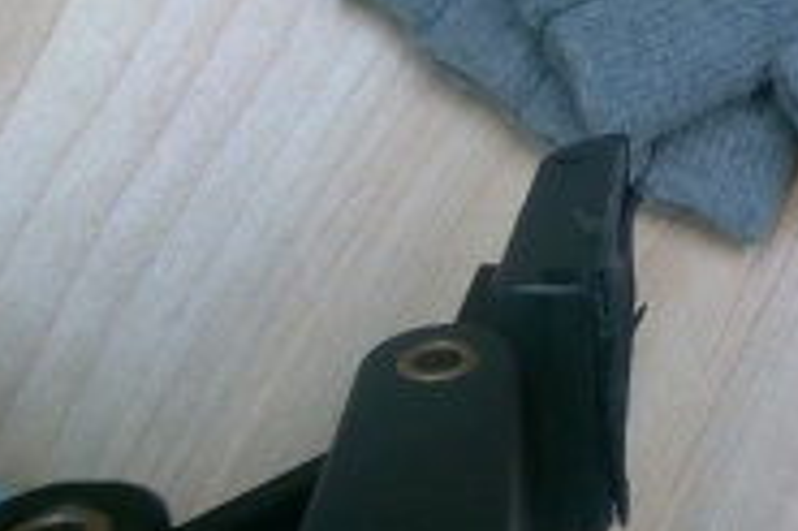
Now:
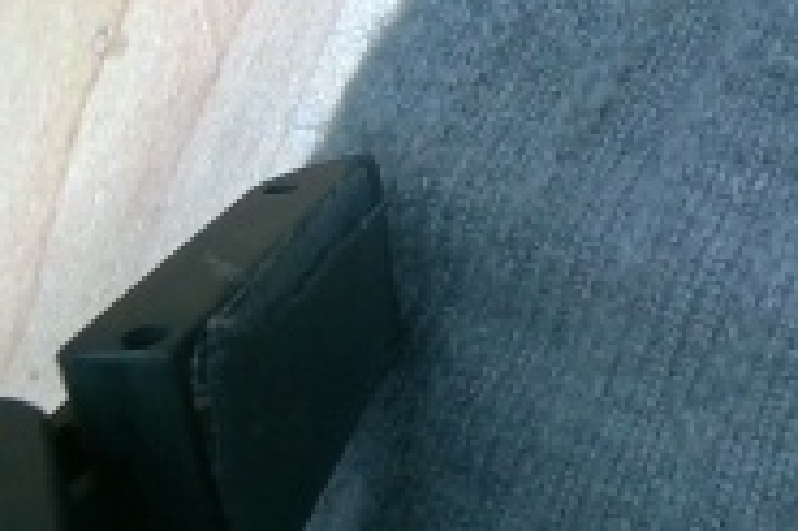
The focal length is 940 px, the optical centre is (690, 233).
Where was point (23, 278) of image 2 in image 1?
out of view
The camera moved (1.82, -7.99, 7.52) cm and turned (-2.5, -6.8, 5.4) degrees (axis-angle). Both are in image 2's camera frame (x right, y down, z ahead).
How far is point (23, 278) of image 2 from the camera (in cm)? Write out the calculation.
Match in image 1: out of view, so can't triangulate
Depth ≈ 10.8 cm
